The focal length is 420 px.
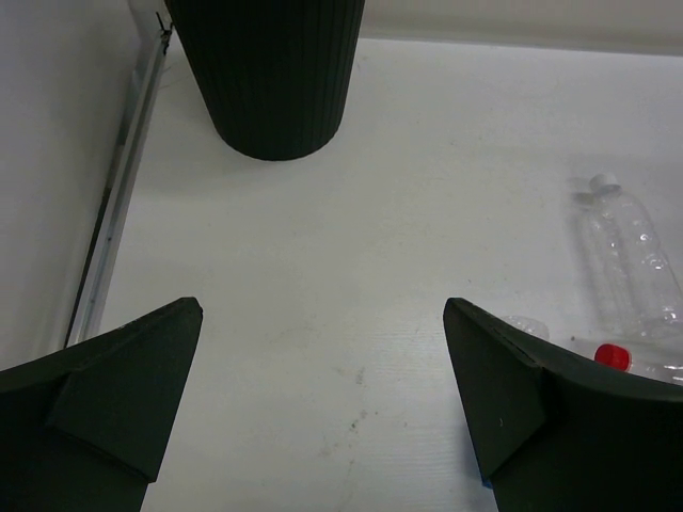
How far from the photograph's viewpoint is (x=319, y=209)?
1.733 feet

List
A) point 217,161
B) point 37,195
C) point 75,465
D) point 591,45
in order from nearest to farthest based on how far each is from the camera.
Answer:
1. point 75,465
2. point 37,195
3. point 217,161
4. point 591,45

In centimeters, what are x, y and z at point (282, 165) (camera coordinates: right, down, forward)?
(-8.2, -12.7, 55.3)

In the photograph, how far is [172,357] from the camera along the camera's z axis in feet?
0.397

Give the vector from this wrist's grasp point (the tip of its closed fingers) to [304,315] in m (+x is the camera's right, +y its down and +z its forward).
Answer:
(-0.038, 0.044, 0.320)

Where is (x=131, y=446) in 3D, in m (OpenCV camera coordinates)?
(-0.050, 0.044, 0.098)

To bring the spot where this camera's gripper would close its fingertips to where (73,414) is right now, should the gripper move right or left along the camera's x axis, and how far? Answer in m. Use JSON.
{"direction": "left", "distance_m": 0.044}

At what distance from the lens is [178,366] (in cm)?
12.7

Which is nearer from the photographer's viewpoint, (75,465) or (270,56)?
(75,465)

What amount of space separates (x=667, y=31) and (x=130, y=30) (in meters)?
0.879

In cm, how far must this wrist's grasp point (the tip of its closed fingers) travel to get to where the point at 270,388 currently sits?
31.6

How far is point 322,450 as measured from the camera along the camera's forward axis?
413 mm

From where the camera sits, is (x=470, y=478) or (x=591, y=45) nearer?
(x=470, y=478)

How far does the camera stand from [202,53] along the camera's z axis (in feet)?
1.350

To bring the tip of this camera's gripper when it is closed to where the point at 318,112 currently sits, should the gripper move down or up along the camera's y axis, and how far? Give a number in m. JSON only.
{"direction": "up", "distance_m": 0.195}

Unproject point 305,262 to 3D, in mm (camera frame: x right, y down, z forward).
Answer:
(-46, 1, 496)

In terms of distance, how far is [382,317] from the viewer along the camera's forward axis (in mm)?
474

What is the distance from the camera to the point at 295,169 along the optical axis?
55.2 centimetres

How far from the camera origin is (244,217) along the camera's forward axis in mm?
517

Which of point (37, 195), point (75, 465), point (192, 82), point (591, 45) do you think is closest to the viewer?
point (75, 465)

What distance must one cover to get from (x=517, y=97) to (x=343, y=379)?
50.0 cm

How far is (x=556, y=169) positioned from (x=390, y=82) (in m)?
0.273

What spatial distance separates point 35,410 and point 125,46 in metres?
0.737

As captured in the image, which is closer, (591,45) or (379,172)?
(379,172)

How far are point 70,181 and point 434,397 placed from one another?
49.5 cm

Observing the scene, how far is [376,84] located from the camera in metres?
0.627

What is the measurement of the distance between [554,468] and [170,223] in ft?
1.660
